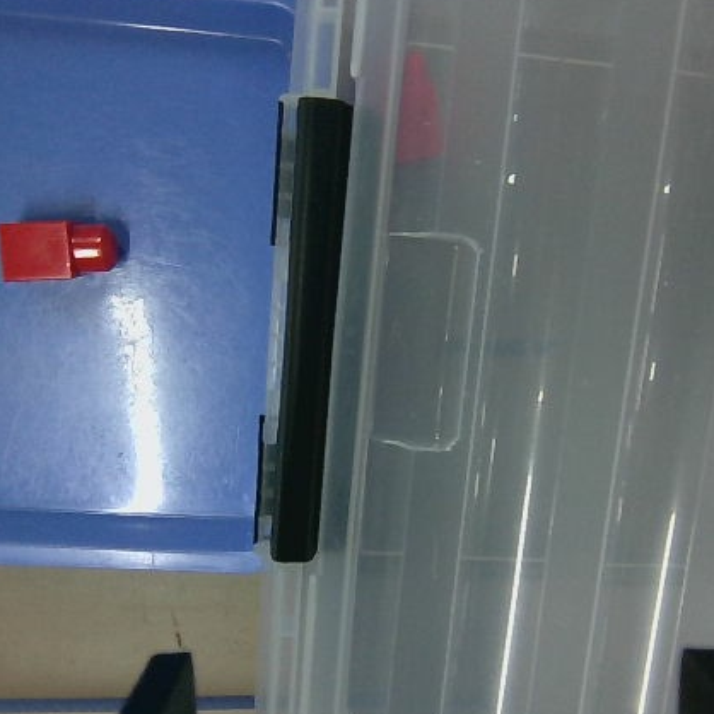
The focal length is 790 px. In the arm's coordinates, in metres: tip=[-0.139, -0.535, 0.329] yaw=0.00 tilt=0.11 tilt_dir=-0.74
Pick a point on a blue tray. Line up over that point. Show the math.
Blue tray: at (24, 422)
Going straight down, the gripper lands at: (379, 446)
Offset right in the image: about -0.198 m
Offset up in the image: about -0.023 m (as if seen from straight overhead; perspective puts the point's pixel above the landing spot)
Image right, in the arm's axes = (cos(yaw), sin(yaw)) = (cos(0.00), sin(0.00)) = (1.000, 0.000)
Image up, in the arm's axes = (-sin(yaw), cos(yaw)) = (0.000, 1.000)
Move = offset right * image right + offset up * image up = -0.198 * (1.000, 0.000) + (-0.023) * (0.000, 1.000) = (-0.198, -0.023) m
Target = tip + move = (-0.139, -0.535) + (-0.198, -0.023) = (-0.337, -0.558) m
Distance to move = sqrt((-0.198)^2 + (-0.023)^2) = 0.199 m
Lined up already (within 0.02 m)? 0.199 >= 0.02, so no
